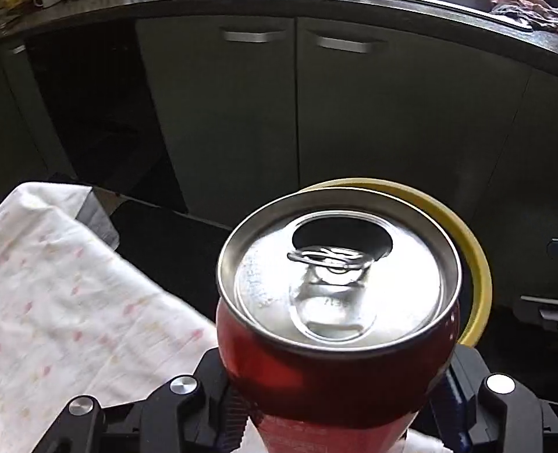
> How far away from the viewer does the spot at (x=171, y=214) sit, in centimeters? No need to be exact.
124 cm
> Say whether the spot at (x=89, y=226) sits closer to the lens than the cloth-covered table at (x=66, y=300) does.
no
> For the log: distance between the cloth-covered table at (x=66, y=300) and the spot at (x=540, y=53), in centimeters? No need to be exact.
67 cm
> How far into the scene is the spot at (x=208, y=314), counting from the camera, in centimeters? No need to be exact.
99 cm
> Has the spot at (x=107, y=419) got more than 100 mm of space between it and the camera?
no
